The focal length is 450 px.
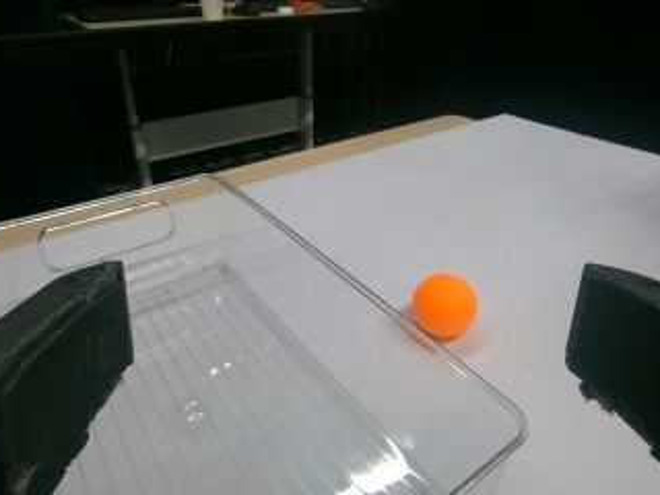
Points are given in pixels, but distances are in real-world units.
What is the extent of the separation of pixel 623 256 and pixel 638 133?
1.316ft

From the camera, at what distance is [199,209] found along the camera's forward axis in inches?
13.73

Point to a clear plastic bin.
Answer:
(213, 351)

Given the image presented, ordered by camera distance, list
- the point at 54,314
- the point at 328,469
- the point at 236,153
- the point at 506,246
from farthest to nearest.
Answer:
the point at 236,153 > the point at 506,246 > the point at 328,469 > the point at 54,314

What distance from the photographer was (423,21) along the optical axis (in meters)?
1.21

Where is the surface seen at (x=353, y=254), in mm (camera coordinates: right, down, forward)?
(19, 6, 372)

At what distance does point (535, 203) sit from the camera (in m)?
0.46

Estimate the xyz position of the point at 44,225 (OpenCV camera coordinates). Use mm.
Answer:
(-176, -13, 264)

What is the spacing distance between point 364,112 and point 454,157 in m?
1.86

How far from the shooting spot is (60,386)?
62 millimetres

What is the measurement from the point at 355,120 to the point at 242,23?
4.031ft

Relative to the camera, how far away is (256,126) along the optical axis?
75.42 inches

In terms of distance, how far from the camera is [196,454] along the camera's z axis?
21.6 cm

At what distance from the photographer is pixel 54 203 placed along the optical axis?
131.3 centimetres

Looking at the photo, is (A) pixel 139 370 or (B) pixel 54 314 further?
(A) pixel 139 370

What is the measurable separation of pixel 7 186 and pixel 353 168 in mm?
1211

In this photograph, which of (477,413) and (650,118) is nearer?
(477,413)

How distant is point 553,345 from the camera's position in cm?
29.0

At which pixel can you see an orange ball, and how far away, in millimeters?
(444,308), 272 millimeters
